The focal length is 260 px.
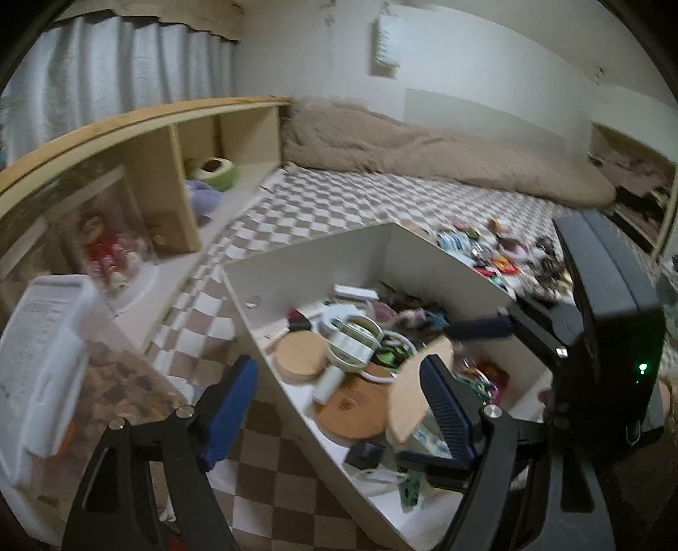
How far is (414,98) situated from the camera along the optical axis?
1015 millimetres

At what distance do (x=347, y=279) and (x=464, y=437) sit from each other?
0.34m

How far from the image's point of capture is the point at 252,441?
22.8cm

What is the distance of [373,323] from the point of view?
29.5 centimetres

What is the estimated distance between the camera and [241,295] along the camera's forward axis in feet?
0.99

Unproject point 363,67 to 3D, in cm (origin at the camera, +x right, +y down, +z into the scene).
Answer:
(13.2, -110.0, 92.7)

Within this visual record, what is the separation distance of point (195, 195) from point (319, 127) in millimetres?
651

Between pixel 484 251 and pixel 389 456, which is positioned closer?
pixel 389 456

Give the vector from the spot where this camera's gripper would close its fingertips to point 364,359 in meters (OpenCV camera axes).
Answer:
(0.030, 0.039, 0.142)

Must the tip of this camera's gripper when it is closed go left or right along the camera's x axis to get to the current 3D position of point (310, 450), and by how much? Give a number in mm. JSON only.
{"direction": "left", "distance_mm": 20}

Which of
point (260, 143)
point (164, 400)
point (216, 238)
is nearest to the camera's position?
point (164, 400)

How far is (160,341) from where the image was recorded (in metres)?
0.31

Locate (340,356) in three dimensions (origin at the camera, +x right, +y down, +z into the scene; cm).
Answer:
(0.5, 7.2, 28.0)

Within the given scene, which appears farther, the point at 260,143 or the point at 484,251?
the point at 260,143

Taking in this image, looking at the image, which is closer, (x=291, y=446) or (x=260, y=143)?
(x=291, y=446)

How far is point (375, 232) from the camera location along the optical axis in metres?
0.38

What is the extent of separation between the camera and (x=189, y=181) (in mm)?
557

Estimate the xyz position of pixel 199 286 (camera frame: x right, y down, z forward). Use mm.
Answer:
(-235, -7, 403)

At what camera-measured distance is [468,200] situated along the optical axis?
0.82m

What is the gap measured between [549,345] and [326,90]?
4.519 ft

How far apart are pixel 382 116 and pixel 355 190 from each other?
55.4cm

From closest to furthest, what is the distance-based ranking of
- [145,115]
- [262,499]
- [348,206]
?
[262,499] → [145,115] → [348,206]

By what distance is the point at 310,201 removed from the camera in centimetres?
70.4

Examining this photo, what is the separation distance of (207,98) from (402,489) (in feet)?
4.24

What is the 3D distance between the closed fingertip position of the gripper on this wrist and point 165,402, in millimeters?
147

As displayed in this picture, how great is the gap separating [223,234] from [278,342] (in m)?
0.34

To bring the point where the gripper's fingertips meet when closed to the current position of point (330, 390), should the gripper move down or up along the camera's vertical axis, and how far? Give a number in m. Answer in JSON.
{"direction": "down", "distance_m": 0.068}
